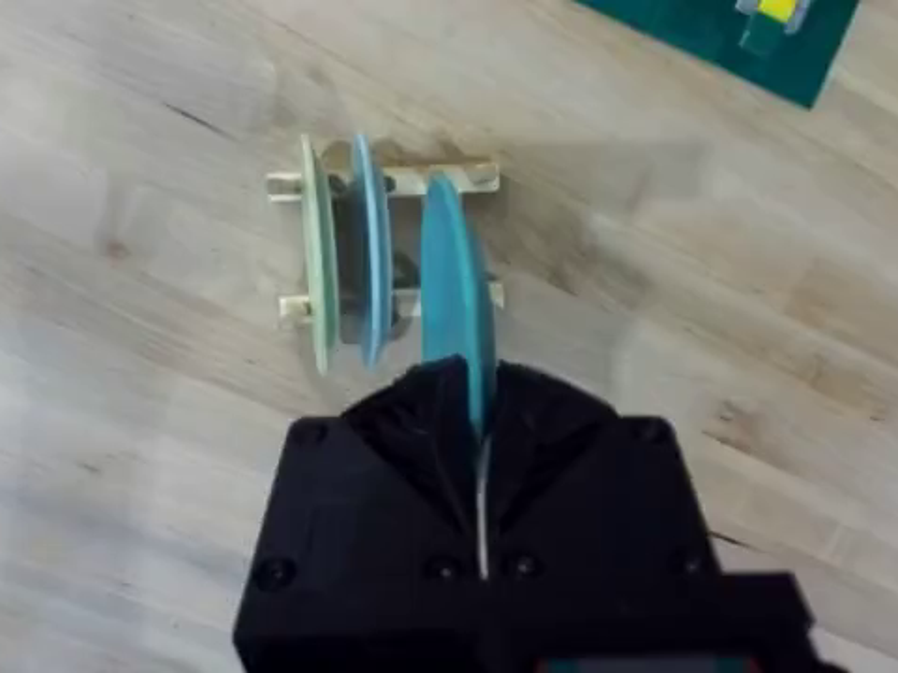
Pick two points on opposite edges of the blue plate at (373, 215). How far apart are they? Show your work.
Physical size ≈ 9.3 cm
Edge pixels: (367, 140), (380, 355)
Size in the image = √((380 − 367)² + (355 − 140)²) = 215 px
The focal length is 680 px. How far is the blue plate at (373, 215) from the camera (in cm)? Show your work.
Distance = focal length × physical size / size in the image = 680 × 9.3 / 215 = 29.4 cm
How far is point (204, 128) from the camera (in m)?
0.37
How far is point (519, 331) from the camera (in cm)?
41.2
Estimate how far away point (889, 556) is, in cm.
47.0
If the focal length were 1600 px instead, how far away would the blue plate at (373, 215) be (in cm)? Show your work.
Distance = focal length × physical size / size in the image = 1600 × 9.3 / 215 = 69.2 cm
